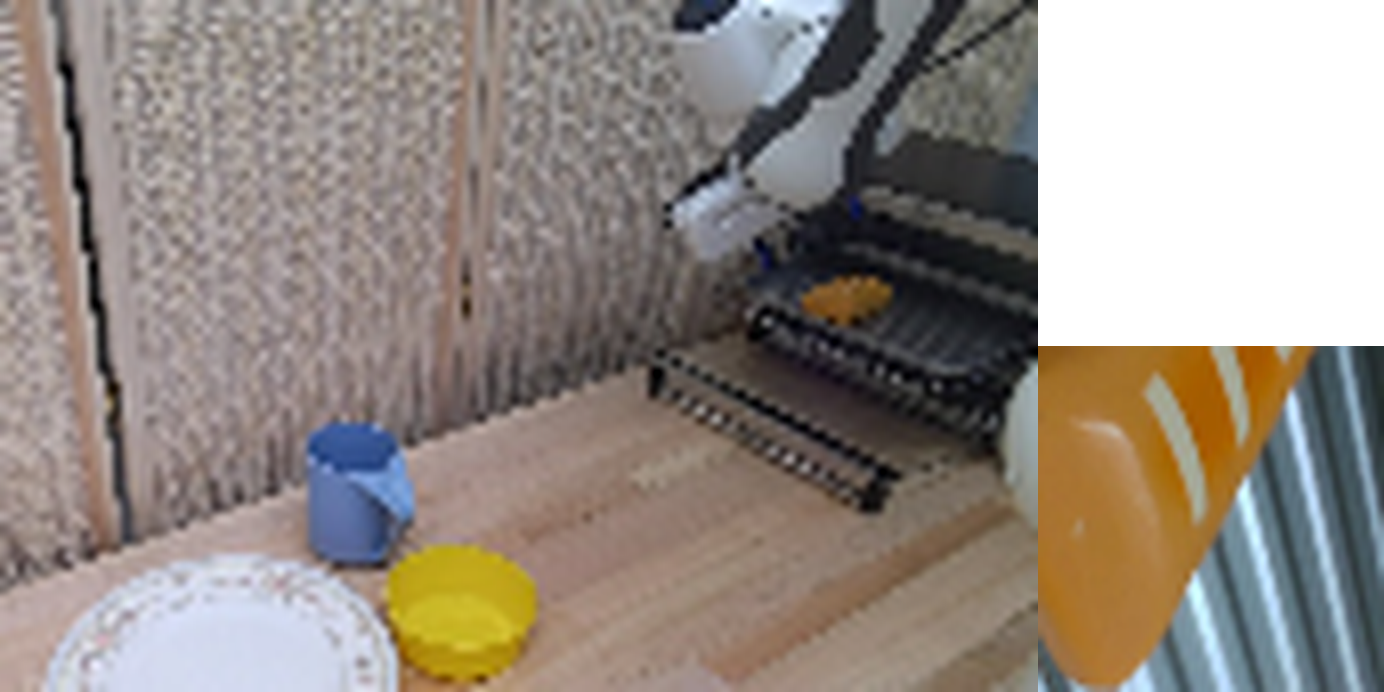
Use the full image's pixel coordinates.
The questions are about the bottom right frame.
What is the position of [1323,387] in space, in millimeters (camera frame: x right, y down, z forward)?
(29, -25, 208)

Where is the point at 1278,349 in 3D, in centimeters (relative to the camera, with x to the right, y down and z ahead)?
(1.2, -2.4, 15.0)

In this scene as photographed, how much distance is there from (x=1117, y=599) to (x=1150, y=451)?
0.83 inches

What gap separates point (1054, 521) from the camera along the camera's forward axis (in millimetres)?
128

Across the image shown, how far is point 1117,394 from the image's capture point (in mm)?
126

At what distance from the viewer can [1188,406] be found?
0.14 m

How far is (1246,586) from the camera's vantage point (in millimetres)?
202

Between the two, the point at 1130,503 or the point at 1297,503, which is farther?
the point at 1297,503

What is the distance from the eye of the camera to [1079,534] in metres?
0.13

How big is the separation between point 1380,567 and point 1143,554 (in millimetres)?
119

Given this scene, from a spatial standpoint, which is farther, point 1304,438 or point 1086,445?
point 1304,438

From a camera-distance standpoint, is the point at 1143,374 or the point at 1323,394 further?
the point at 1323,394

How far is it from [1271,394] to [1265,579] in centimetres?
6.2

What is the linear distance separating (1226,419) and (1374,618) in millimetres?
112

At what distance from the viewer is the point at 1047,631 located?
0.465ft

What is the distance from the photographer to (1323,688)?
0.23 m

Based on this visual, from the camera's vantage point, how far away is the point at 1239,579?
0.20 metres
